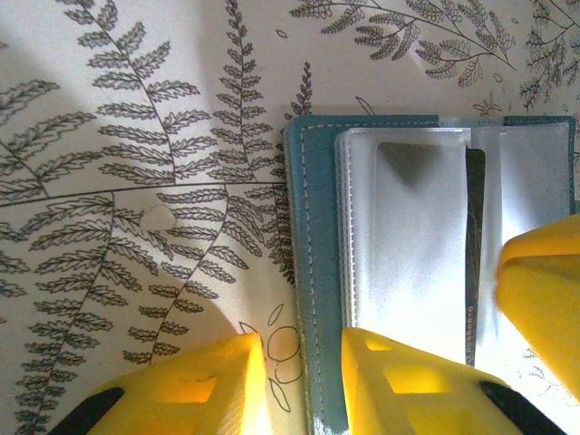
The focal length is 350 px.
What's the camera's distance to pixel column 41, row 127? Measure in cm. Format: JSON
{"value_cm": 6.8}

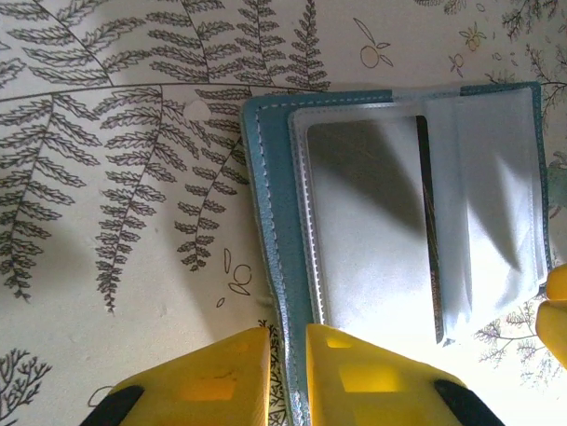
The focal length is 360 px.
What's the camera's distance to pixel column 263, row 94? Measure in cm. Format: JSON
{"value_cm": 10.7}

